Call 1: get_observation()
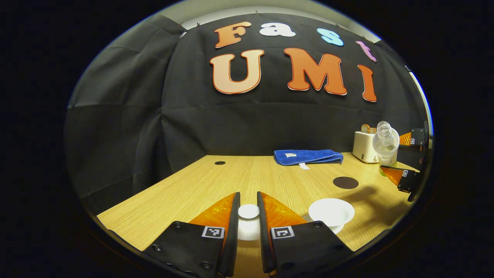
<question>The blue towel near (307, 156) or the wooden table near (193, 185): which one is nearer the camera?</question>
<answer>the wooden table</answer>
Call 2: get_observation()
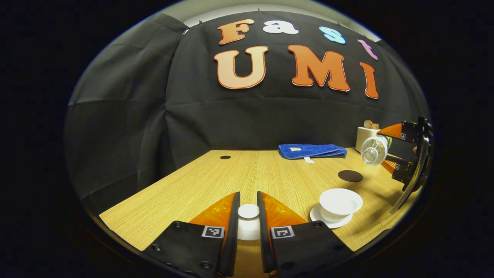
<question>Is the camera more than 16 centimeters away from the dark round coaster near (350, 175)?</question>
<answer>yes</answer>
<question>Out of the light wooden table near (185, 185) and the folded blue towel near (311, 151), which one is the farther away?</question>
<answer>the folded blue towel</answer>
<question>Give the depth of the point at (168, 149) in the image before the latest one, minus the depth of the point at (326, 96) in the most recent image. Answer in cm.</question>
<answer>10.9 centimeters</answer>
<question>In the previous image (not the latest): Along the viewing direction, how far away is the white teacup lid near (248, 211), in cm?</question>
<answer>10.3 centimeters</answer>
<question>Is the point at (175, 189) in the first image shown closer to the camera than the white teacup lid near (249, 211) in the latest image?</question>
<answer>no</answer>
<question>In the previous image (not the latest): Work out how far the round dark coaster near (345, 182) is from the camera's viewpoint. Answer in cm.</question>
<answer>30.4 centimeters</answer>
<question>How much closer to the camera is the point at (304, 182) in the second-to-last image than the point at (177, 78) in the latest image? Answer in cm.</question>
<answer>18.1 centimeters</answer>
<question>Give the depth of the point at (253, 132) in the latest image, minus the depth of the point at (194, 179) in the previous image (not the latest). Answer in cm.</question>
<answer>27.6 centimeters</answer>
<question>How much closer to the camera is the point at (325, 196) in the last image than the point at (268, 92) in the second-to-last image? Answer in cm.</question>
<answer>41.4 centimeters</answer>
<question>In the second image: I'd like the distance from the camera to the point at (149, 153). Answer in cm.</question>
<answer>48.3 centimeters</answer>
